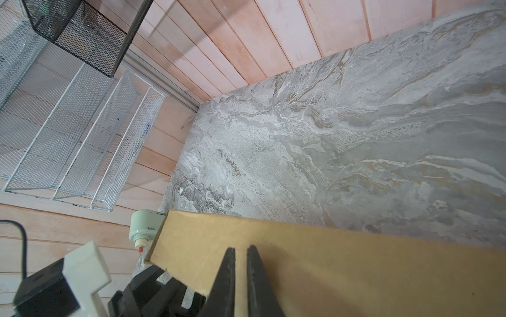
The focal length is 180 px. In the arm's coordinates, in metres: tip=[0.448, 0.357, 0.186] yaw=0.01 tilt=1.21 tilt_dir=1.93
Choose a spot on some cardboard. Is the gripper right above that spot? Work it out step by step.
Cardboard: at (336, 272)
Going straight down, the gripper lands at: (242, 257)
Offset right in the image ~ 0.047 m
Offset up in the image ~ -0.008 m
Image right, in the arm's axes = (cos(yaw), sin(yaw)) = (cos(0.01), sin(0.01)) = (1.000, 0.010)
Image up, in the arm's axes = (-sin(yaw), cos(yaw)) = (-0.010, 1.000)
Move = offset right * image right + offset up * image up = 0.047 * (1.000, 0.010) + (-0.008) * (-0.010, 1.000) = (0.047, -0.008) m
Goal = tip + move = (0.448, 0.357) + (0.047, -0.008) = (0.495, 0.349) m
Length of the move = sqrt(0.047**2 + (-0.008)**2) = 0.048 m
Lined up (within 0.02 m)? 0.048 >= 0.02, so no
